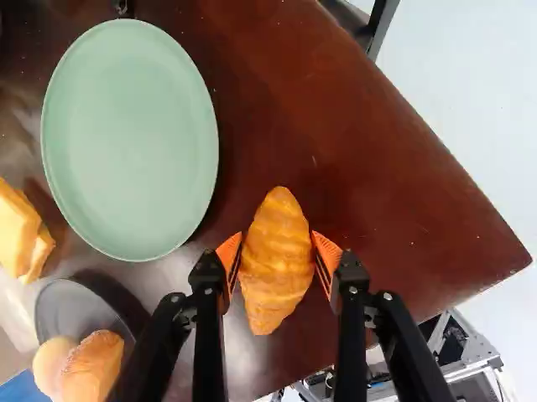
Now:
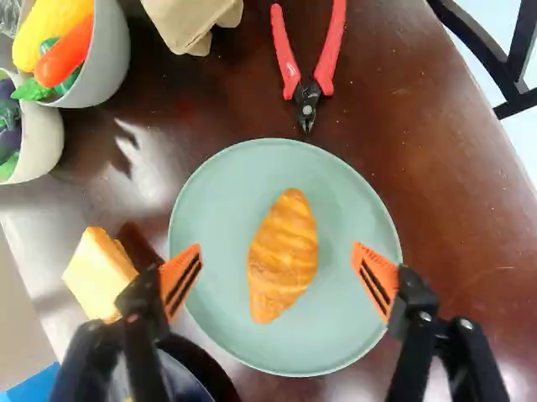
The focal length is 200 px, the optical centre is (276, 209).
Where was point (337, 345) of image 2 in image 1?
[193, 209]
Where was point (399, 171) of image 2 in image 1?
[200, 20]
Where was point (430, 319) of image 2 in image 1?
on the gripper
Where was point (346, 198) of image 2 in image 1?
[158, 57]
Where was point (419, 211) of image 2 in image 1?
[224, 51]
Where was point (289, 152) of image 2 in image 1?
[107, 34]
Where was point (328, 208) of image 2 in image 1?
[150, 75]
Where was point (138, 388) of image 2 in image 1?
on the gripper
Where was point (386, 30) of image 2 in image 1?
out of view
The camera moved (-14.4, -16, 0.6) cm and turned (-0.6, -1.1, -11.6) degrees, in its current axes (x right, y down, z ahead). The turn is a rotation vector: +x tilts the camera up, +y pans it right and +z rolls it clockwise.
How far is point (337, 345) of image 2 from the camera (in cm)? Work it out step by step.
Same point in image 1: (193, 209)
Lens distortion: small
Without the rotation = (193, 209) rotated by (0.6, 1.1, 11.6) degrees = (199, 191)
Shift in y = 191 - 345 = -154 px
Pixels from centre = 191 - 209 = -18 px
Depth = (focal length * move down - pixels from centre * move ahead) / shift = (200 * (-16) - (-18) * 0.6) / (-154) = (-3200 - (-10.8)) / (-154) = -3189.2 / (-154) = 20.7 cm
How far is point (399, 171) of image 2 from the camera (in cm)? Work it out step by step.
Same point in image 1: (200, 20)
Lens distortion: small
Without the rotation = (200, 20) rotated by (0.6, 1.1, 11.6) degrees = (243, 6)
Shift in y = 6 - 171 = -165 px
Pixels from centre = 6 - 209 = -203 px
Depth = (focal length * move down - pixels from centre * move ahead) / shift = (200 * (-16) - (-203) * 0.6) / (-165) = (-3200 - (-121.8)) / (-165) = -3078.2 / (-165) = 18.7 cm
